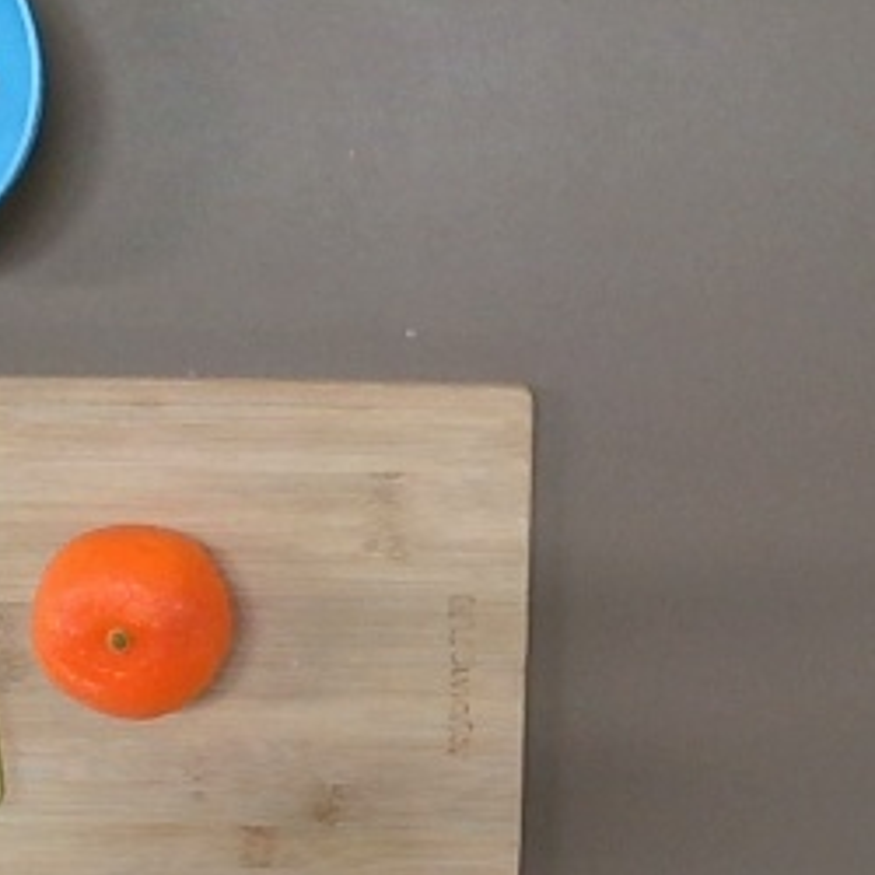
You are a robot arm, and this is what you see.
Find the true width of the orange at pixel (131, 603).
around 2.9 inches

please estimate depth for the cutting board at pixel (330, 803)
around 22.5 inches

dist the orange at pixel (131, 603) to the cutting board at pixel (330, 803)?
around 5.2 inches

If I'm looking through this camera, how far away is the orange at pixel (131, 603)?
around 19.6 inches

